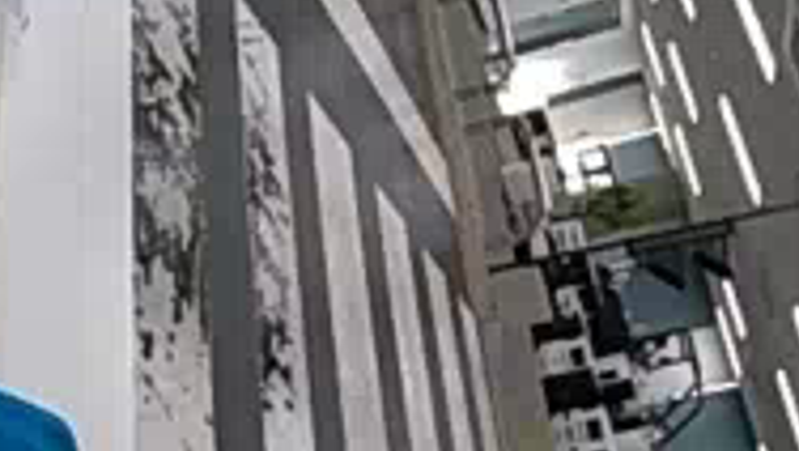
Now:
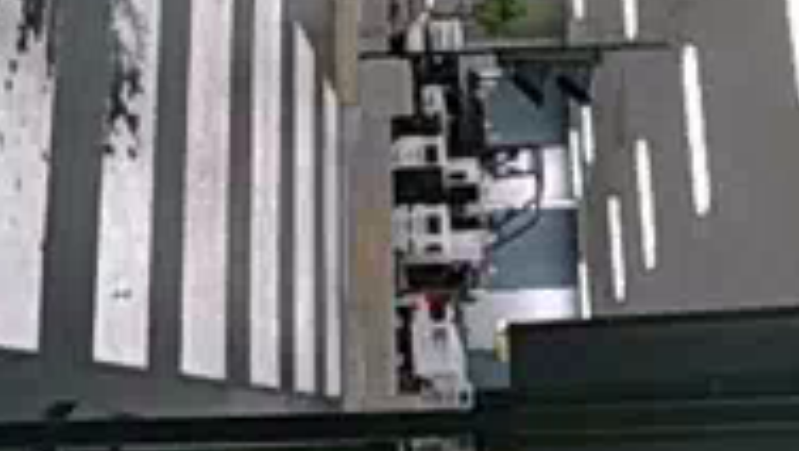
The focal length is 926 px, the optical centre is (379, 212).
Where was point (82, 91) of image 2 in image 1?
[235, 350]
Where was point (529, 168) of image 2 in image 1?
[681, 354]
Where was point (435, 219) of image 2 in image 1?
[595, 423]
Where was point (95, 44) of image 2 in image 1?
[242, 303]
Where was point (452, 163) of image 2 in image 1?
[600, 362]
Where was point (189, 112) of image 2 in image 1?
[337, 355]
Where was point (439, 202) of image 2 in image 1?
[596, 404]
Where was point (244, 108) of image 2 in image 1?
[387, 342]
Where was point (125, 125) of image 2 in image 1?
[279, 378]
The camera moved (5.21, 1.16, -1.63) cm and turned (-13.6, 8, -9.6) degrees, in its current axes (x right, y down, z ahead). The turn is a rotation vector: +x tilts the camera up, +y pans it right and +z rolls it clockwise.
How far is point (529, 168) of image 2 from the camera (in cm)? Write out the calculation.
Match in image 1: (681, 354)
Lens distortion: small
With the camera's turn undone = (681, 354) rotated by (13.6, -8, 9.6) degrees = (532, 168)
Shift in x = 532 - 529 = 3 px, too small to triangulate
Depth by eye ~ 1045.4 cm
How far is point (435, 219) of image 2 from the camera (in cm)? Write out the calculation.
Match in image 1: (595, 423)
Lens distortion: small
With the camera's turn undone = (595, 423) rotated by (13.6, -8, 9.6) degrees = (440, 219)
Shift in x = 440 - 435 = 5 px, too small to triangulate
Depth by eye ~ 999.9 cm
